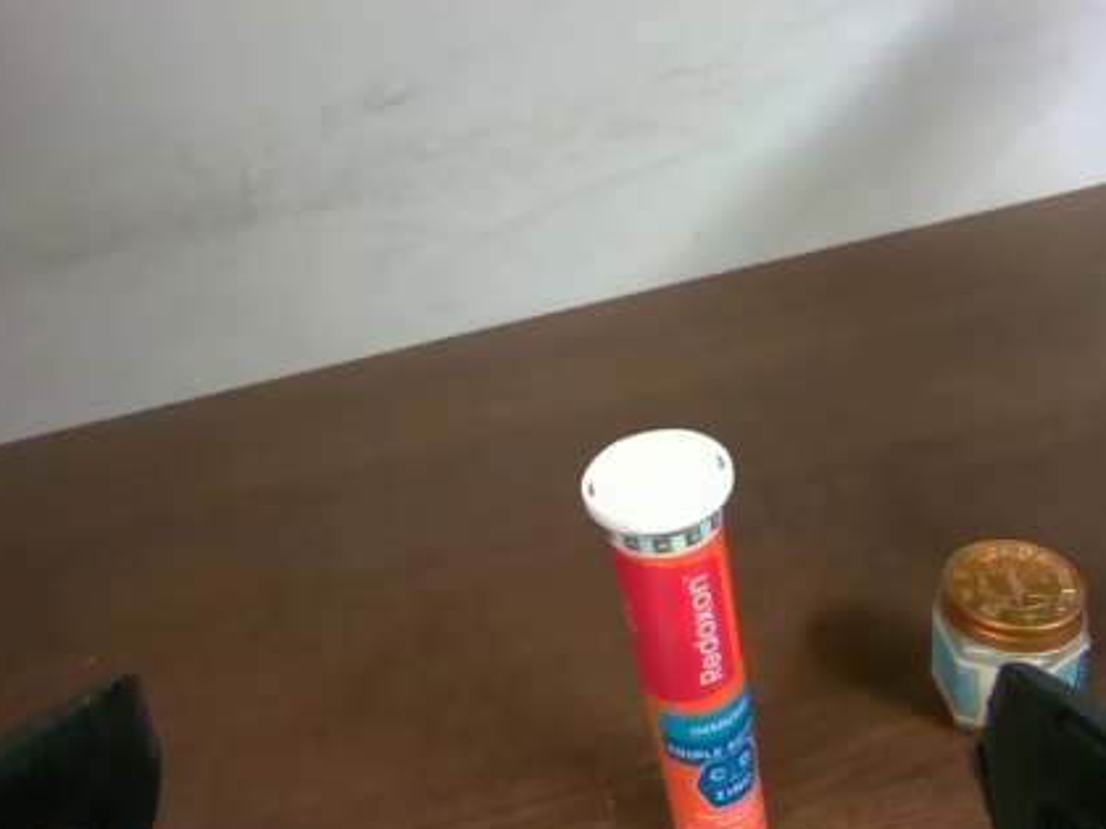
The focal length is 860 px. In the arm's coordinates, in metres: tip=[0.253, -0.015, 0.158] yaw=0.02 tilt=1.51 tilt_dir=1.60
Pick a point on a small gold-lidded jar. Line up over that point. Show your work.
Small gold-lidded jar: at (1009, 617)
Spot straight below the gripper: below the picture
Offset right in the picture ≈ 0.102 m
Offset up in the picture ≈ 0.115 m
Picture right, in the arm's axes = (cos(yaw), sin(yaw)) = (cos(0.02), sin(0.02)) = (1.000, 0.020)
Picture up, in the arm's axes = (-sin(yaw), cos(yaw)) = (-0.020, 1.000)
Move = offset right * picture right + offset up * picture up = 0.102 * (1.000, 0.020) + 0.115 * (-0.020, 1.000) = (0.100, 0.117) m
Goal = tip + move = (0.253, -0.015) + (0.100, 0.117) = (0.353, 0.102) m
Distance to move = sqrt(0.100^2 + 0.117^2) = 0.154 m
Lined up before moving (within 0.02 m)? 0.154 >= 0.02, so no
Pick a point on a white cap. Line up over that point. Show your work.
White cap: at (659, 477)
Spot straight below the gripper: below the picture
Offset right in the picture ≈ 0.013 m
Offset up in the picture ≈ 0.086 m
Picture right, in the arm's axes = (cos(yaw), sin(yaw)) = (cos(0.02), sin(0.02)) = (1.000, 0.020)
Picture up, in the arm's axes = (-sin(yaw), cos(yaw)) = (-0.020, 1.000)
Move = offset right * picture right + offset up * picture up = 0.013 * (1.000, 0.020) + 0.086 * (-0.020, 1.000) = (0.011, 0.086) m
Goal = tip + move = (0.253, -0.015) + (0.011, 0.086) = (0.264, 0.071) m
Distance to move = sqrt(0.011^2 + 0.086^2) = 0.087 m
Lined up before moving (within 0.02 m)? 0.087 >= 0.02, so no
